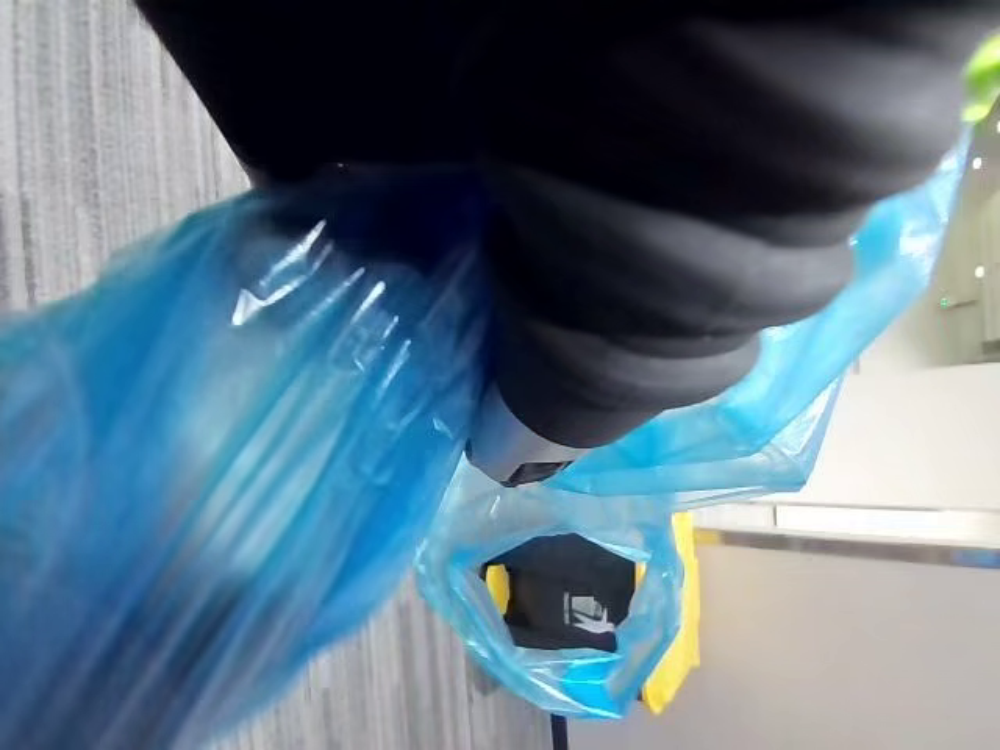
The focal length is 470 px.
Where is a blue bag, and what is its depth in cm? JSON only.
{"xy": [235, 422], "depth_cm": 7.2}
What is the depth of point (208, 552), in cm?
7.2
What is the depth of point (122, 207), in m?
0.559
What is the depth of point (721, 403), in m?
0.110
